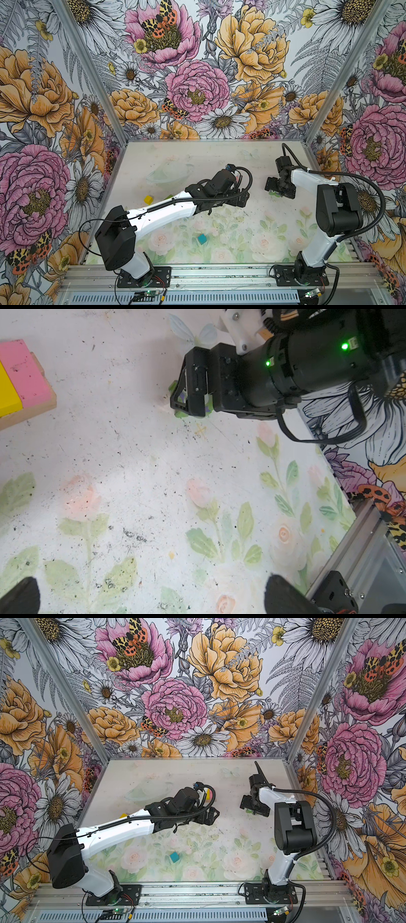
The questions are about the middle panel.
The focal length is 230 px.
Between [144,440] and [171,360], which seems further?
[171,360]

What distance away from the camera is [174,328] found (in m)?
0.39

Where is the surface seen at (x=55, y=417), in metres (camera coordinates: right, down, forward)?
(-0.172, -0.047, 0.241)

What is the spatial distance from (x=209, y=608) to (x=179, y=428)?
222mm

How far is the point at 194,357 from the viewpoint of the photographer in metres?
0.25

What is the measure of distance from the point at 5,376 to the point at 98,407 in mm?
106

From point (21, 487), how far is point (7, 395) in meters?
0.09

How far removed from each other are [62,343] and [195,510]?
10.59 inches

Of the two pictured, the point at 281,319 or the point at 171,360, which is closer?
the point at 281,319

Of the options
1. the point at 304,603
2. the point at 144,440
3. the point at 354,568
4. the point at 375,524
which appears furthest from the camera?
the point at 375,524

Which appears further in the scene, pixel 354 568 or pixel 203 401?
pixel 354 568

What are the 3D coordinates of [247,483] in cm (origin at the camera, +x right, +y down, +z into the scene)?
(6.4, 3.2, 39.2)

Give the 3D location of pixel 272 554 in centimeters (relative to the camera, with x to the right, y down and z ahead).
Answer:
(9.8, 13.0, 38.3)

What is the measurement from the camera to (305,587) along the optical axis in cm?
40.6

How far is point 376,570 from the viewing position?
20.64 inches

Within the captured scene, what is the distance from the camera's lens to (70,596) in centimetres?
21.1

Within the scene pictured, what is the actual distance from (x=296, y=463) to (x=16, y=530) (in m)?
0.45

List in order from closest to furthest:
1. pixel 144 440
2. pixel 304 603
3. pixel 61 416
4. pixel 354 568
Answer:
pixel 304 603, pixel 61 416, pixel 144 440, pixel 354 568

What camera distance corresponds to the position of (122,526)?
258mm

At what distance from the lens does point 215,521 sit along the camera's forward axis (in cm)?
33.8

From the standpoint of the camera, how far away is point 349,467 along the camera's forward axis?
1.946 ft

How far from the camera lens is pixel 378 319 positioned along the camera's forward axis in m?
0.18
